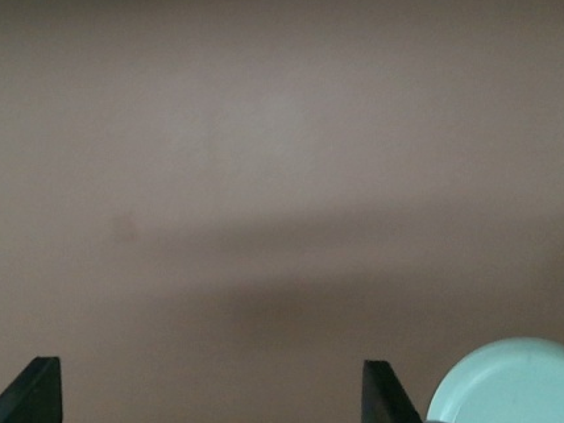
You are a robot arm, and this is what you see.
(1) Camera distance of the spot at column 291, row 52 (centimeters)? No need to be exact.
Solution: It's about 47cm away.
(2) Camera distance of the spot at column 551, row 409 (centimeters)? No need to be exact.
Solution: It's about 49cm away.
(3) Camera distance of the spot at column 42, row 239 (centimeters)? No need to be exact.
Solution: It's about 49cm away.
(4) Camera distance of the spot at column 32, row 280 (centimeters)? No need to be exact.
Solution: It's about 49cm away.
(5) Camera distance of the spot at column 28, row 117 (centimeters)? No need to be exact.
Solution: It's about 47cm away.
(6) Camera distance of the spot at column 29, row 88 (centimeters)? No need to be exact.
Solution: It's about 47cm away.
